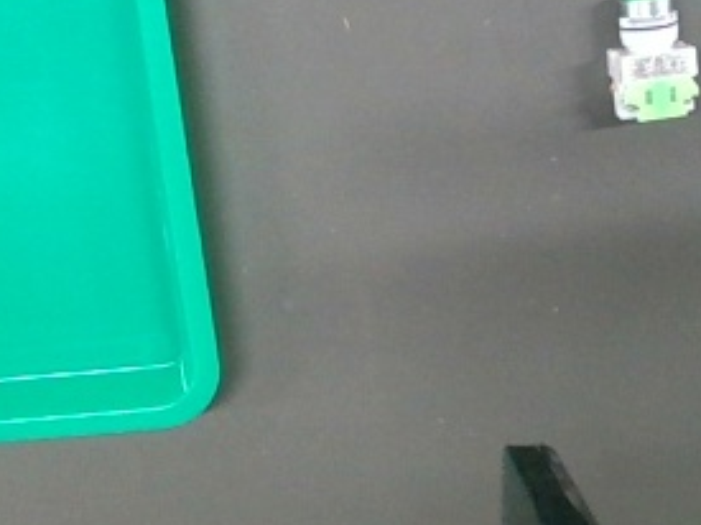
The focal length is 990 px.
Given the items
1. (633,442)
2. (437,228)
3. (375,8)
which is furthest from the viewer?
(633,442)

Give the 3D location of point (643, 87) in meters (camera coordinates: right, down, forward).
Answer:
(0.145, -0.087, 0.492)

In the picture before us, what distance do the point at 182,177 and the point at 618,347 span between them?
0.856 ft

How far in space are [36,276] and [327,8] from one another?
0.22m

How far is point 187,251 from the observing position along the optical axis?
52.2cm

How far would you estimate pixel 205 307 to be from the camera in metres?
0.53

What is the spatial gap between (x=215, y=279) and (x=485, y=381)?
0.16m

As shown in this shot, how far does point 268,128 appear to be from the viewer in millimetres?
524

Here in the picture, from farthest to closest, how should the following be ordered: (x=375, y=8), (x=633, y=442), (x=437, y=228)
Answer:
(x=633, y=442), (x=437, y=228), (x=375, y=8)

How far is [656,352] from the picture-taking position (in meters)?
0.57

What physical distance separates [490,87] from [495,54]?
0.02m

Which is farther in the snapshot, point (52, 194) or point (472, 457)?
point (472, 457)

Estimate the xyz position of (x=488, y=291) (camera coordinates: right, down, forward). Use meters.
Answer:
(0.075, 0.015, 0.559)

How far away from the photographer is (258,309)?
0.56 metres

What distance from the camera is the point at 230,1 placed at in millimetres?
500

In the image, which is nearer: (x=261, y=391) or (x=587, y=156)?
(x=587, y=156)

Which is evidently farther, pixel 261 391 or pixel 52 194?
pixel 261 391

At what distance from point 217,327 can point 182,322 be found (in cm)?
2.7

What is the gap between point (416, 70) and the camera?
51.5 centimetres

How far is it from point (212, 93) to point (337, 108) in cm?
6.7

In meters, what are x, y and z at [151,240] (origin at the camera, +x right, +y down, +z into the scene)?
(-0.110, -0.012, 0.544)

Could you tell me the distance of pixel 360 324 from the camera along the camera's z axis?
22.28 inches

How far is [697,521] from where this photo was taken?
61.2 centimetres
